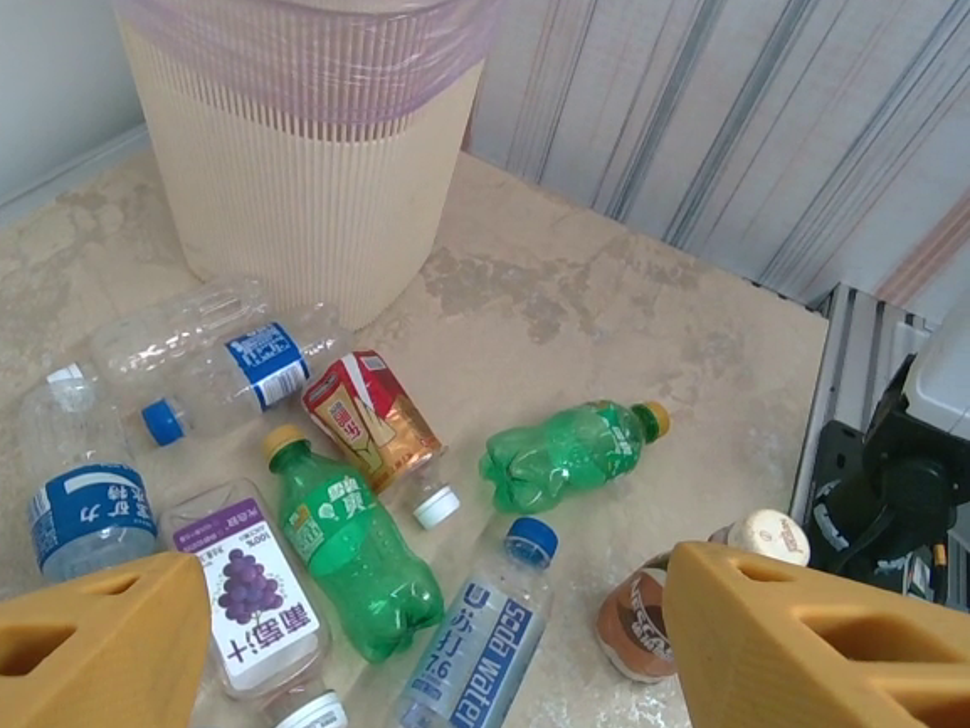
Q1. With pixel x growing to the right, is the green bottle at (348, 543)'s x-coordinate smaller or larger than the gripper's in the camera image?
A1. smaller

Q2. If the gripper closed right now aiming at the grape-label bottle at (247, 594), on which side of the grape-label bottle at (247, 594), from the camera's view, would the gripper close, left or right?
A2. right

Q3. Does moving the bin at (298, 157) to the image centre require decreasing its x-coordinate?
A3. no

